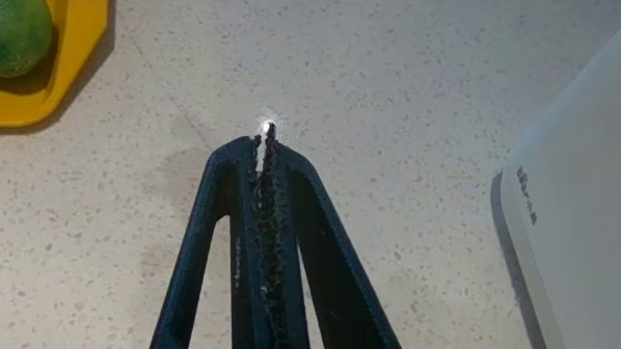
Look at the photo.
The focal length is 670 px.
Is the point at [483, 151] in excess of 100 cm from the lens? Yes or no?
No

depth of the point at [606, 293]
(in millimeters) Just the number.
313

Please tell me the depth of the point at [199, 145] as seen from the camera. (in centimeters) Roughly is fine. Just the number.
40

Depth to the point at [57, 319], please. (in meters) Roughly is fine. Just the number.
0.32

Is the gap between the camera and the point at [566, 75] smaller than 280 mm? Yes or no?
No

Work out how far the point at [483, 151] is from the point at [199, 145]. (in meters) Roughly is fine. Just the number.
0.18

